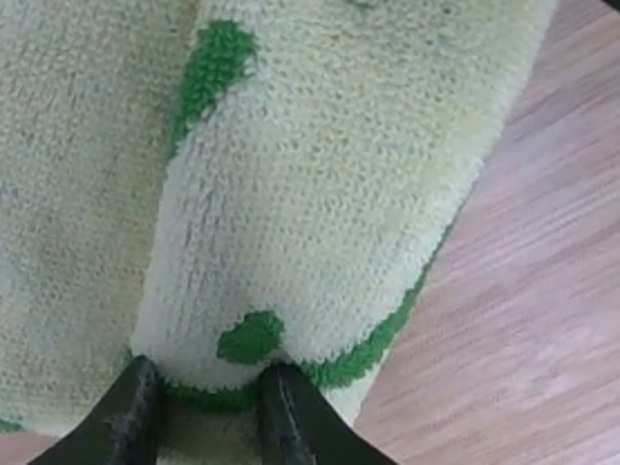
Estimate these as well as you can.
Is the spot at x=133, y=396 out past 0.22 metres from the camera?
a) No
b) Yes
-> a)
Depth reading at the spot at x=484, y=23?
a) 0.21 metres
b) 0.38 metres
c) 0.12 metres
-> c)
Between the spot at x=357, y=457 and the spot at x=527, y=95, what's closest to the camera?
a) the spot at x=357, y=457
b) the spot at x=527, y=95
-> a)
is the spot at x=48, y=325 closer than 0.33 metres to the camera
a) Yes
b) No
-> a)
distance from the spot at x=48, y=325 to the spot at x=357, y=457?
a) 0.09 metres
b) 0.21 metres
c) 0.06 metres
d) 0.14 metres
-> c)
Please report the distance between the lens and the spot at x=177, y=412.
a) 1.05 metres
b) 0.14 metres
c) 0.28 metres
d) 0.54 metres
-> b)
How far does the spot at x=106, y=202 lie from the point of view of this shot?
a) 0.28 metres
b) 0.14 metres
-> b)
